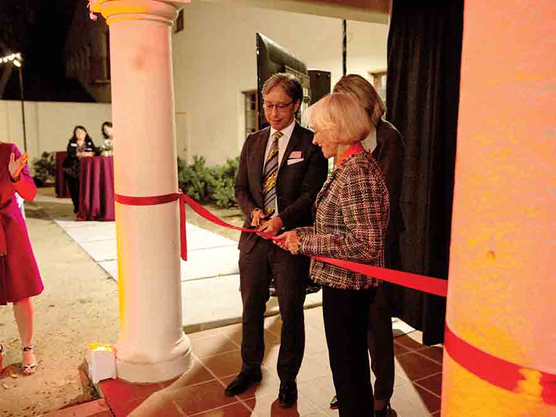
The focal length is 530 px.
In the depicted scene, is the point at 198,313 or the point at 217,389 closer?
the point at 217,389

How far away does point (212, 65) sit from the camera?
12.3 meters

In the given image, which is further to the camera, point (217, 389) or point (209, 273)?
point (209, 273)

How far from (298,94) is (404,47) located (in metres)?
1.38

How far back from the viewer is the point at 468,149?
0.93 m

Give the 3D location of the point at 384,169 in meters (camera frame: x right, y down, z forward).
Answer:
(0.58, -0.21, 2.90)

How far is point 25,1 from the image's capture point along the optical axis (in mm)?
20583

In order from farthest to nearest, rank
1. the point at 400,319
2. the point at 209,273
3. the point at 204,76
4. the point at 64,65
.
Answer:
the point at 64,65
the point at 204,76
the point at 209,273
the point at 400,319

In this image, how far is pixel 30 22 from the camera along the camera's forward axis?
860 inches

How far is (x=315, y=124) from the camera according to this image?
2.15 meters

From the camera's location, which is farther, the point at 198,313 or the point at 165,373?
the point at 198,313

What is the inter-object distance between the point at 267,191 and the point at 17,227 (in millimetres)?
1622

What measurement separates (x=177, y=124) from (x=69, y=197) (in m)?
3.42

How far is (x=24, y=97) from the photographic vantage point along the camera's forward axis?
24835mm

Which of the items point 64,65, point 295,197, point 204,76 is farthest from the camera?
point 64,65

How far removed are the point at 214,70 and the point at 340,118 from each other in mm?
10723

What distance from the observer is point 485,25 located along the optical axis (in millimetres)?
890

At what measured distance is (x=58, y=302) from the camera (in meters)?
5.15

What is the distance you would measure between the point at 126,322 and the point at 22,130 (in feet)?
51.3

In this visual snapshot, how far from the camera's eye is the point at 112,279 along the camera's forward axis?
592cm

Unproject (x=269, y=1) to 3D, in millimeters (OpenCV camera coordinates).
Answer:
(-68, -1605, 4137)

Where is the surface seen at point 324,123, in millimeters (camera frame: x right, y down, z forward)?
(183, -337, 2111)

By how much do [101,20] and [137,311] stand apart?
1809 cm
